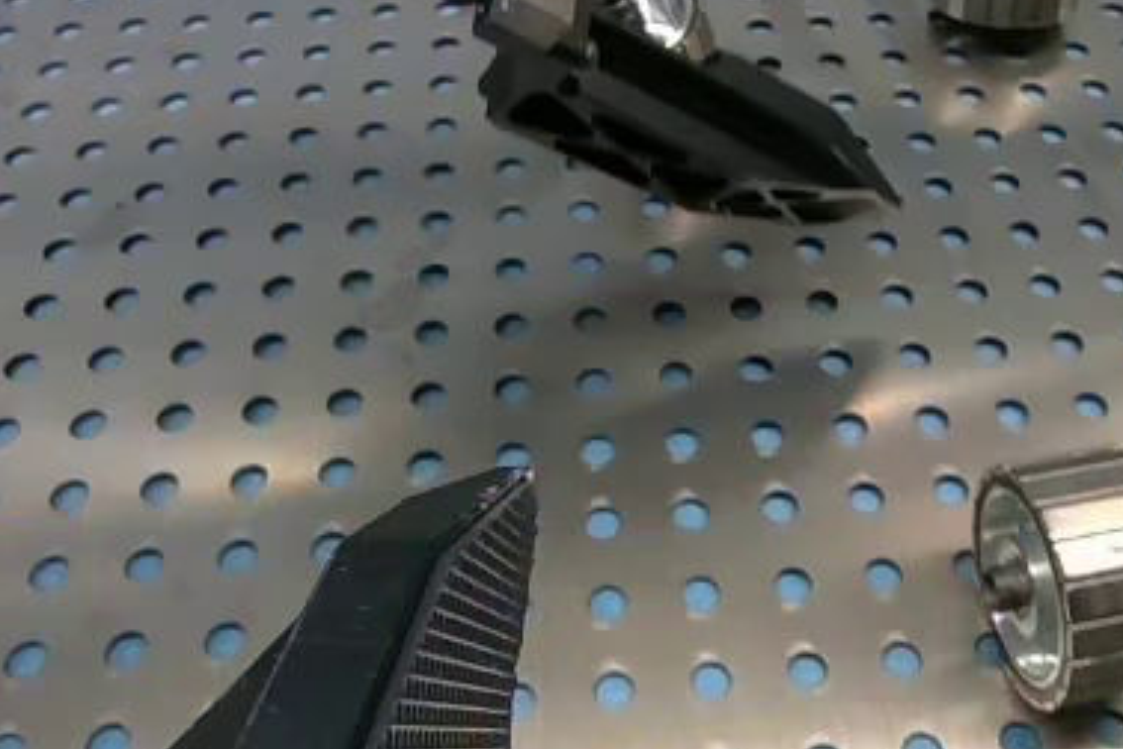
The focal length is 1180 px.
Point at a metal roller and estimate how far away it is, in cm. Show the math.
Position in the image: (1079, 575)
Edges: (1055, 458), (1106, 697)
Apparent size = sqrt((1106 - 1055)^2 + (697 - 458)^2) = 244 px
Real size: about 3.4 cm
Distance = focal length * real size / apparent size = 1180 * 3.4 / 244 = 16.4 cm
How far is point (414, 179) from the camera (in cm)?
25.5
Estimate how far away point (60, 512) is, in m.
0.200
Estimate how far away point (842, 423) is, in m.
0.217
